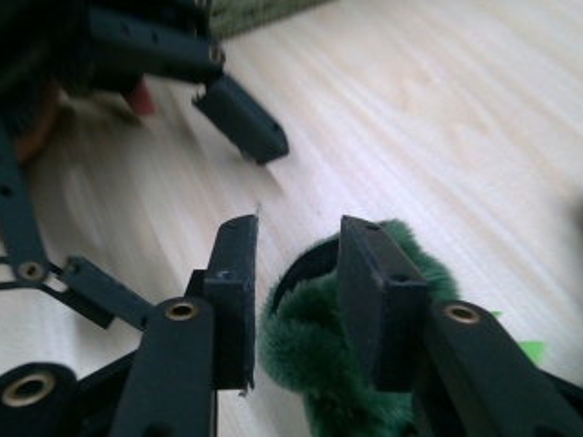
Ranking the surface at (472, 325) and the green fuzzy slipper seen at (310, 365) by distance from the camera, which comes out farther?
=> the green fuzzy slipper seen at (310, 365)
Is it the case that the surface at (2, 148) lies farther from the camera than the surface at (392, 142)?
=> no
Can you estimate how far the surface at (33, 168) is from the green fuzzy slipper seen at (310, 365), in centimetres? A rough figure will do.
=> 17 cm
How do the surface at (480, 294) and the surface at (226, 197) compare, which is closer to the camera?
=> the surface at (480, 294)
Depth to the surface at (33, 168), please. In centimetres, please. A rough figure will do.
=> 19 cm
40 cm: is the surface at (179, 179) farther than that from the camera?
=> no
